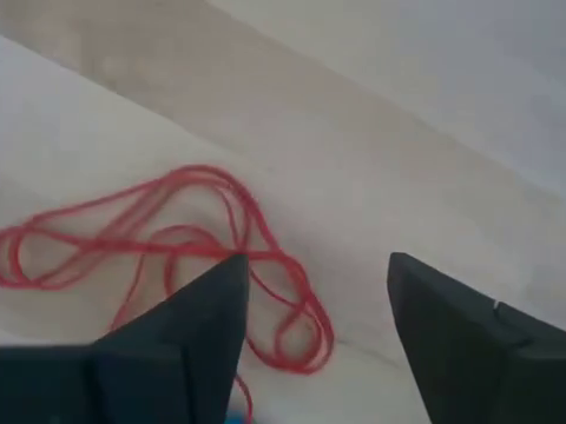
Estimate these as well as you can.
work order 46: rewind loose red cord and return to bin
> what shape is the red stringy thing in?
it's lying in messy, overlapping loops.
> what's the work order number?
the work order number is 46.
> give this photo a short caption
tangled red string near gripper fingers
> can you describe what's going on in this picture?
a loose tangle of thin red string or cord lies on a pale, off-white surface. two dark gripper fingers reach in from the bottom edge, and a bit of something blue peeks out between them. the whole shot is rather blurry.
> Distance, the counter at pixel (476, 141) to the surface at (61, 48)?
16.7 centimetres
